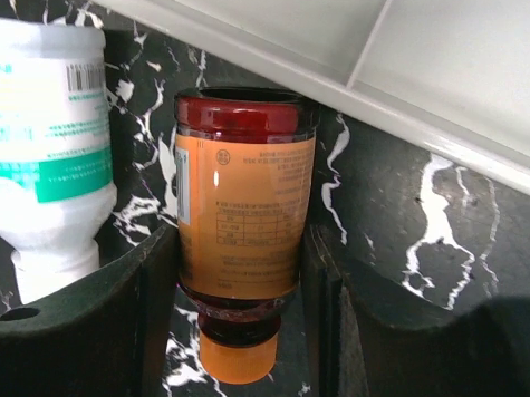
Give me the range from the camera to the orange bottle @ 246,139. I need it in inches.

approximately 4.7 inches

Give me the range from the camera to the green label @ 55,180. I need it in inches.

approximately 5.4 inches

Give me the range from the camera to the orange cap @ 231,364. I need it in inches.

approximately 5.8 inches

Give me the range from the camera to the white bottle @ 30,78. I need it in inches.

approximately 5.1 inches

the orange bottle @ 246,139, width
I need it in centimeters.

approximately 3.7 centimeters

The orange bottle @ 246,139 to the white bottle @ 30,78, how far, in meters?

approximately 0.068 meters

